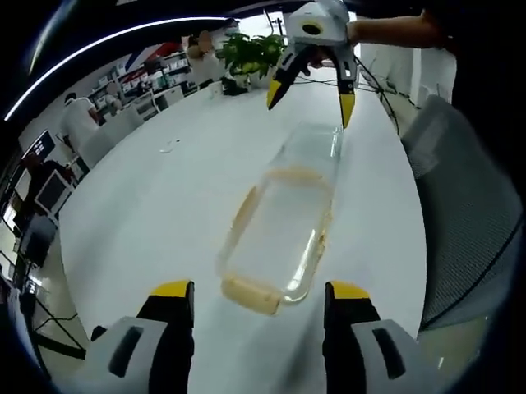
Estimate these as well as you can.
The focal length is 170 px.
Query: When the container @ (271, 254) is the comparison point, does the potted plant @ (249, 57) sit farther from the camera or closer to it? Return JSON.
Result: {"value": "farther"}
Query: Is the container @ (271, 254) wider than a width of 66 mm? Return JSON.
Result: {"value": true}
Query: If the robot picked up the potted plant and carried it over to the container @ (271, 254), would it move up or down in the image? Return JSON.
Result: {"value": "down"}
